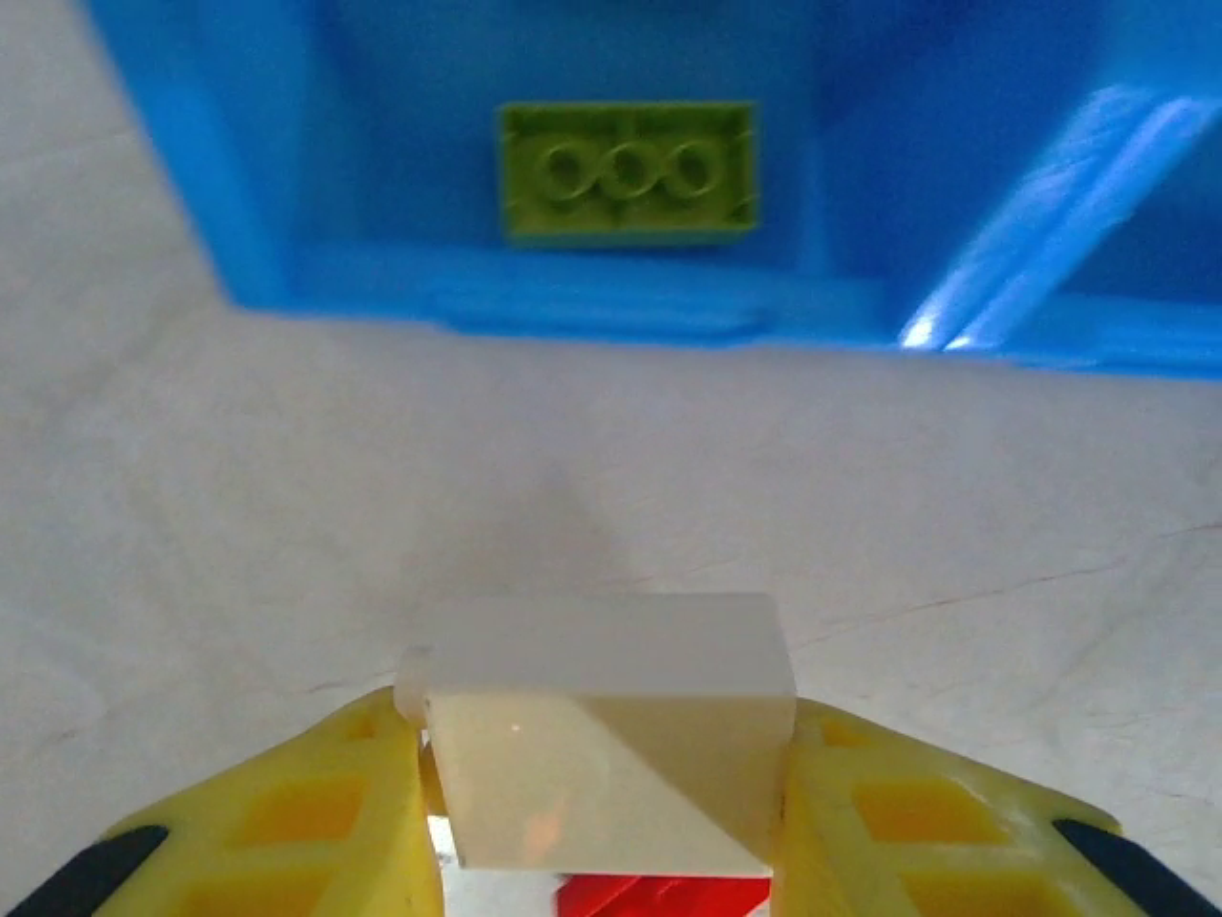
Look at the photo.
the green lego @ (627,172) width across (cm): 3.4
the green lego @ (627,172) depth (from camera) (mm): 188
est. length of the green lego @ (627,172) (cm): 6.3
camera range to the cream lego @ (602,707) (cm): 7.9
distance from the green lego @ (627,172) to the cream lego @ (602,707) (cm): 14.7
